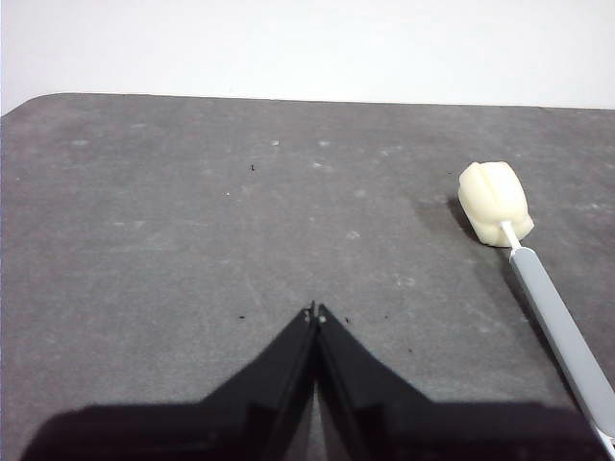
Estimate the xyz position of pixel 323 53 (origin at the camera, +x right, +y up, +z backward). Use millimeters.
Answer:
(13, 279, -685)

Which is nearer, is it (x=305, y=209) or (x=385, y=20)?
(x=305, y=209)

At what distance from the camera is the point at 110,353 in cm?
26.1

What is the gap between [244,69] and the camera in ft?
2.254

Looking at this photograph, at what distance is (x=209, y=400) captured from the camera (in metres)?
0.080

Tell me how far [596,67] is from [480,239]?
557 mm

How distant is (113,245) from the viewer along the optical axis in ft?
1.165

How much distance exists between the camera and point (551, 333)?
0.931ft

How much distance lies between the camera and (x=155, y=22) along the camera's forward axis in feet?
2.107

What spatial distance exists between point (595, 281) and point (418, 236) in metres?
0.143

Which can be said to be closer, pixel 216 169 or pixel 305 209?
pixel 305 209

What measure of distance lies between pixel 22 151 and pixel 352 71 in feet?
1.552

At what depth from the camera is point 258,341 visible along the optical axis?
27.6cm

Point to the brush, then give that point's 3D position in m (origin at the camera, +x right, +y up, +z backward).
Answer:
(553,309), at (0.160, -0.053, -0.293)

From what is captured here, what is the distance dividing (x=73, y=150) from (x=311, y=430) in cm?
44.2

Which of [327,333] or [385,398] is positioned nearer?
[385,398]

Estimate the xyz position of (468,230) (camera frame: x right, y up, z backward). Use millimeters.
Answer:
(144, 1, -411)

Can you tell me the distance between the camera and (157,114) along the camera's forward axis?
62.6cm
